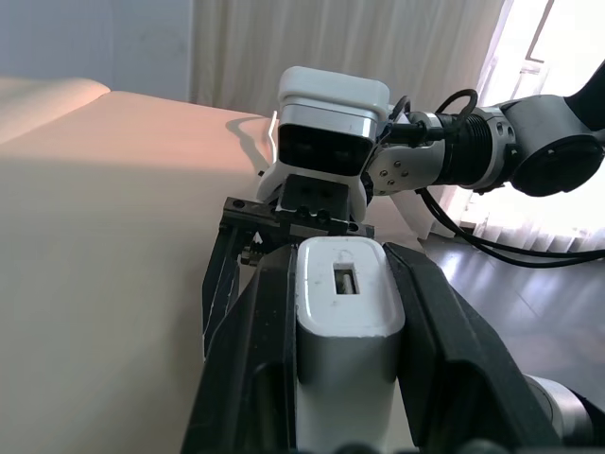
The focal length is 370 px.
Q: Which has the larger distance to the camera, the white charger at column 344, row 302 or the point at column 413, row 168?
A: The point at column 413, row 168
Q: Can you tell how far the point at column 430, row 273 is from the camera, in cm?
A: Approx. 7.7 cm
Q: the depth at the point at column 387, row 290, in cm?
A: Approx. 7.8 cm
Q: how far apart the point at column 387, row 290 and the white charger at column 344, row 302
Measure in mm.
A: Approx. 10 mm
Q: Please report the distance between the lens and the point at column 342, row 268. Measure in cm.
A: Approx. 8.7 cm
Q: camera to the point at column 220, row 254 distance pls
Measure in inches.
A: Approx. 7.2 in
